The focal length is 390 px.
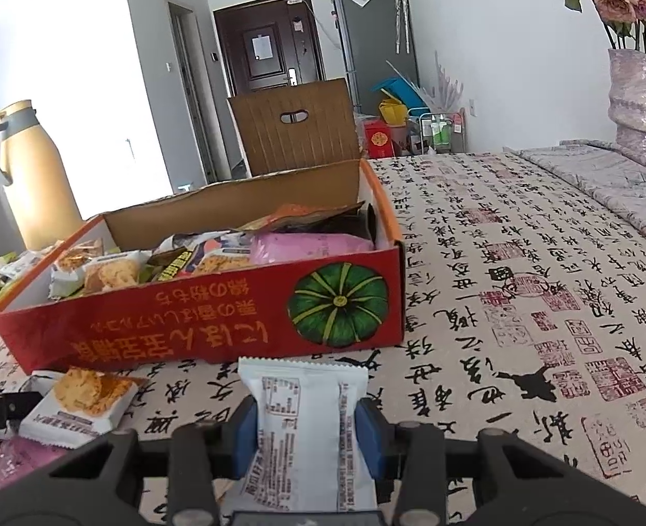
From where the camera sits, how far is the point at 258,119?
119.8 centimetres

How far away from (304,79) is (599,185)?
181.60 inches

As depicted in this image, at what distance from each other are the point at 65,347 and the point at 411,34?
322.0 cm

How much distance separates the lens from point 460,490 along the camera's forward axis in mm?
140

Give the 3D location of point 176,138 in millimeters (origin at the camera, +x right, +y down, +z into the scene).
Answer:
(-1205, -1076, 2968)

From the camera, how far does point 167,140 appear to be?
2782 millimetres

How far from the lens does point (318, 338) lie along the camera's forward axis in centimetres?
23.8

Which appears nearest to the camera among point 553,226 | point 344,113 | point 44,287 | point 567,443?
point 567,443

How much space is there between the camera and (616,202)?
0.390 m

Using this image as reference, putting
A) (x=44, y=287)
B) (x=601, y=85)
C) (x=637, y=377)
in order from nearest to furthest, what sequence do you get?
1. (x=637, y=377)
2. (x=44, y=287)
3. (x=601, y=85)

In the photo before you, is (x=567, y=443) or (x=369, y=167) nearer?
(x=567, y=443)

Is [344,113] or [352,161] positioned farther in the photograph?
[344,113]

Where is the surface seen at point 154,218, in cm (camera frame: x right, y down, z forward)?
(-20.4, -5.8, 43.9)

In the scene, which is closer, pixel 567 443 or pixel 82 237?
pixel 567 443

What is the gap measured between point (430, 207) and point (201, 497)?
0.441 m

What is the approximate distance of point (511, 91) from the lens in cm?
131.1

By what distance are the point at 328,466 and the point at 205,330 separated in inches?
5.92

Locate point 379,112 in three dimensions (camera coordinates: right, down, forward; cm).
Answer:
(44.7, -120.3, 289.0)

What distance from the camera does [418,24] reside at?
7.985 ft

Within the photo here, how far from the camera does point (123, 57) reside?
2305 mm

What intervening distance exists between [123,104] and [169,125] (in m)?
0.472

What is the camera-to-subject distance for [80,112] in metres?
2.458

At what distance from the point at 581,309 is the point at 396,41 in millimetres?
3097
